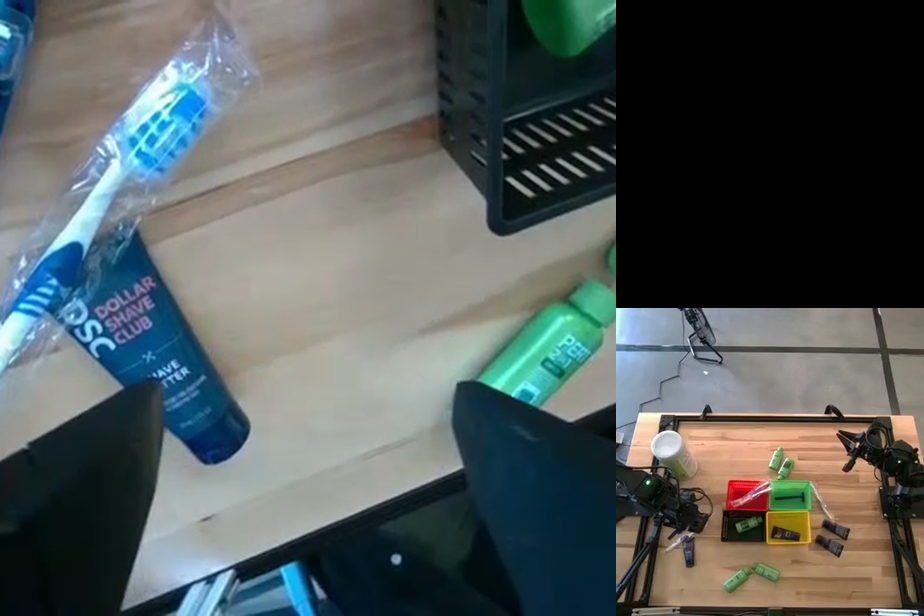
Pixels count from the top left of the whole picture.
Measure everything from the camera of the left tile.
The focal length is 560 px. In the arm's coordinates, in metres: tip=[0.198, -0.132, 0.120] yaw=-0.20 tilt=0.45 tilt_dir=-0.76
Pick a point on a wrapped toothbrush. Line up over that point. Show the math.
Wrapped toothbrush: at (85, 232)
Where the gripper would land: (160, 199)
Error right in the image ≈ -0.028 m
Error up in the image ≈ -0.005 m
Image right, in the arm's axes = (cos(yaw), sin(yaw)) = (cos(-0.20), sin(-0.20)) = (0.980, -0.199)
Image up, in the arm's axes = (-sin(yaw), cos(yaw)) = (0.199, 0.980)
Move = error right × image right + error up × image up = -0.028 × (0.980, -0.199) + (-0.005) × (0.199, 0.980) = (-0.028, 0.001) m
New position = tip + move = (0.198, -0.132) + (-0.028, 0.001) = (0.170, -0.131) m
Length of the move = √((-0.028)² + 0.001²) = 0.028 m
Lined up to begin with (within 0.02 m)? 0.028 ≥ 0.02, so no
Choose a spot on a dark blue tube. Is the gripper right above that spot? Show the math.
Dark blue tube: at (153, 363)
Where the gripper would land: (160, 199)
Error right in the image ≈ -0.012 m
Error up in the image ≈ -0.061 m
Image right, in the arm's axes = (cos(yaw), sin(yaw)) = (cos(-0.20), sin(-0.20)) = (0.980, -0.199)
Image up, in the arm's axes = (-sin(yaw), cos(yaw)) = (0.199, 0.980)
Move = error right × image right + error up × image up = -0.012 × (0.980, -0.199) + (-0.061) × (0.199, 0.980) = (-0.024, -0.057) m
New position = tip + move = (0.198, -0.132) + (-0.024, -0.057) = (0.174, -0.189) m
Length of the move = √((-0.024)² + (-0.057)²) = 0.062 m
Lined up (within 0.02 m)? 0.062 ≥ 0.02, so no
